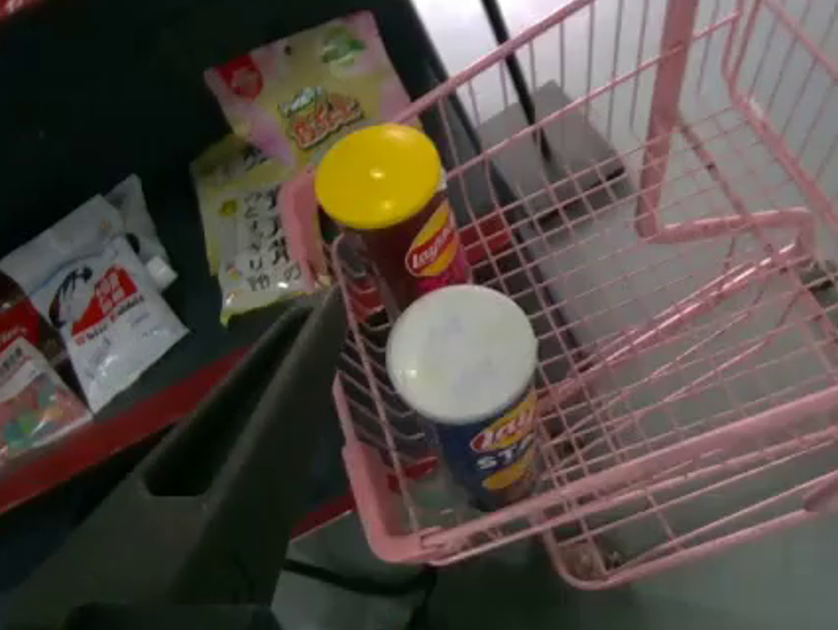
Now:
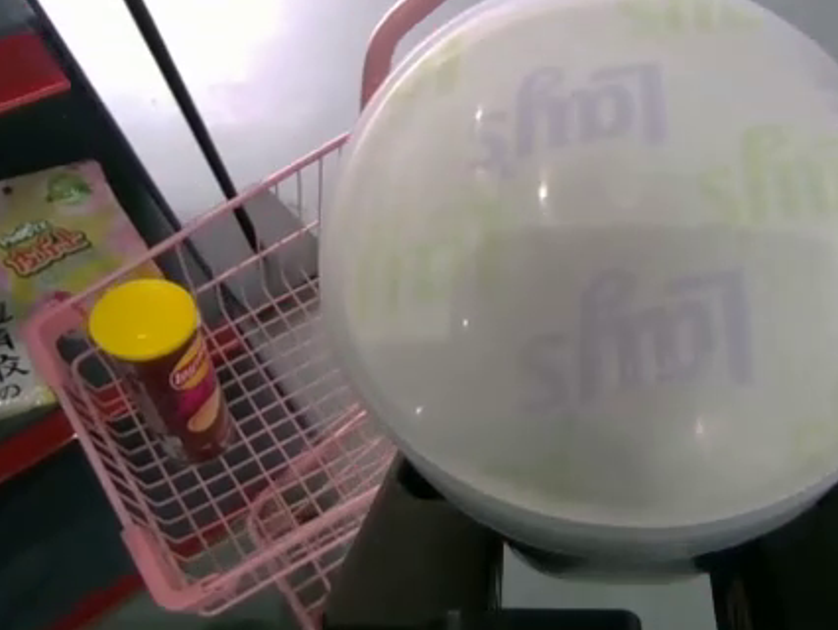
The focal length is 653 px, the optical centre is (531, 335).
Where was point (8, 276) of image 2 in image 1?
[291, 149]
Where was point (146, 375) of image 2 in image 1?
[378, 252]
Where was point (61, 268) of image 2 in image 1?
[335, 140]
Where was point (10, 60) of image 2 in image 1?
out of view
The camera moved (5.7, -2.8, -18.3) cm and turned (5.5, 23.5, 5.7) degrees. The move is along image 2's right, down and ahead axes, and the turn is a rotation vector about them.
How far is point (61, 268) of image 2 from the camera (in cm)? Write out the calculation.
In image 1: (335, 140)
Lens distortion: small
Without the rotation = (335, 140) rotated by (-5.5, -23.5, -5.7) degrees = (-32, 207)
Shift in x = -32 - 61 = -93 px
Pixels from centre = -32 - 531 = -563 px
Depth = (focal length * move right - pixels from centre * move ahead) / shift = (653 * 5.7 - (-563) * (-18.3)) / (-93) = (3722.1 - 10302.9) / (-93) = -6580.8 / (-93) = 70.8 cm
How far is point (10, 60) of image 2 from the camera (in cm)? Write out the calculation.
In image 1: out of view, so can't triangulate
Depth by eye ≈ 45.1 cm
